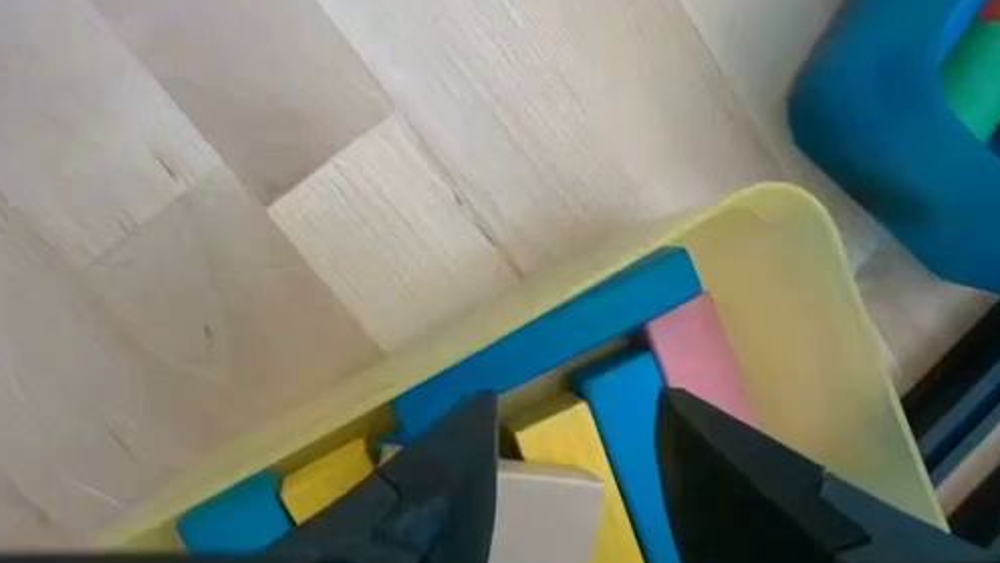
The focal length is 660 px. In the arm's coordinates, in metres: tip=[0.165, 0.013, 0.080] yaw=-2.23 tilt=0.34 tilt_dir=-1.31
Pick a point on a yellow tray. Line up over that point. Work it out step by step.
Yellow tray: at (765, 220)
Going straight down, the gripper lands at: (510, 356)
Error right in the image ≈ 0.059 m
Error up in the image ≈ 0.035 m
Image right, in the arm's axes = (cos(yaw), sin(yaw)) = (cos(-2.23), sin(-2.23)) = (-0.612, -0.790)
Image up, in the arm's axes = (-sin(yaw), cos(yaw)) = (0.790, -0.612)
Move = error right · image right + error up · image up = 0.059 · (-0.612, -0.790) + 0.035 · (0.790, -0.612) = (-0.008, -0.068) m
New position = tip + move = (0.165, 0.013) + (-0.008, -0.068) = (0.157, -0.055) m
Distance to move = √((-0.008)² + (-0.068)²) = 0.068 m
Lined up to begin with (within 0.02 m)? 0.068 ≥ 0.02, so no
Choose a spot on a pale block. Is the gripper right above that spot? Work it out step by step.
Pale block: at (545, 523)
Going straight down, the gripper lands at: (510, 356)
Error right in the image ≈ 0.010 m
Error up in the image ≈ -0.048 m
Image right, in the arm's axes = (cos(yaw), sin(yaw)) = (cos(-2.23), sin(-2.23)) = (-0.612, -0.790)
Image up, in the arm's axes = (-sin(yaw), cos(yaw)) = (0.790, -0.612)
Move = error right · image right + error up · image up = 0.010 · (-0.612, -0.790) + (-0.048) · (0.790, -0.612) = (-0.044, 0.021) m
New position = tip + move = (0.165, 0.013) + (-0.044, 0.021) = (0.121, 0.034) m
Distance to move = √((-0.044)² + 0.021²) = 0.049 m
Lined up (within 0.02 m)? 0.049 ≥ 0.02, so no
